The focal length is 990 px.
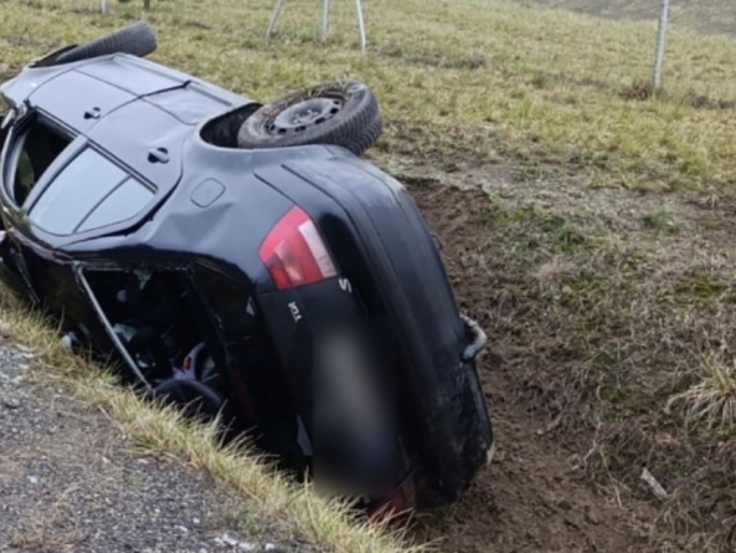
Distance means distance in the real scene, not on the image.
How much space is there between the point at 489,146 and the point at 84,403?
16.4 ft

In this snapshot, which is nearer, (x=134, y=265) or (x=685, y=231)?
(x=134, y=265)

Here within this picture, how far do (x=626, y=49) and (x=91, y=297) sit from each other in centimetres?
1552

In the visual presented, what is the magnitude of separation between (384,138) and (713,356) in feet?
12.8

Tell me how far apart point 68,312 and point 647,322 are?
291 centimetres

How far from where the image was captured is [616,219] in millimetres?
6178

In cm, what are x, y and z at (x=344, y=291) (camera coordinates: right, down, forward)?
(-9, 5, 354)

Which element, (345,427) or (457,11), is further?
(457,11)

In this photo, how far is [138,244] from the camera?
3.80 metres

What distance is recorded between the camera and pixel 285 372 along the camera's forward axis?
3571 millimetres

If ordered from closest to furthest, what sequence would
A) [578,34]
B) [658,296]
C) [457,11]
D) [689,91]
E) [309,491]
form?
[309,491], [658,296], [689,91], [578,34], [457,11]

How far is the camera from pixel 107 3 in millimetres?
21350

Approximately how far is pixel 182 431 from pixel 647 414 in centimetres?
247

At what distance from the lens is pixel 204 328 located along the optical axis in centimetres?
377

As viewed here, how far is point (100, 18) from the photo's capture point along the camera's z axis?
17669mm

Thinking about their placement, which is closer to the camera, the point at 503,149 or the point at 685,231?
the point at 685,231

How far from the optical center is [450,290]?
3891 millimetres

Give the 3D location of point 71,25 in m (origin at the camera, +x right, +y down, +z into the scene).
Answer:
(-4.78, -4.05, 15.52)

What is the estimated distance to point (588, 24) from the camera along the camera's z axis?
82.3ft

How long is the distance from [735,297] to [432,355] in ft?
7.37

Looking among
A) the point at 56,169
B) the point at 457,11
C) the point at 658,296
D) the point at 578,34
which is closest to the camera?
the point at 56,169

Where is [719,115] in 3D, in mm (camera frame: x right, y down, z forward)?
(3331, -1540, 9854)

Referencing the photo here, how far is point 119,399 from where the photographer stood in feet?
11.9
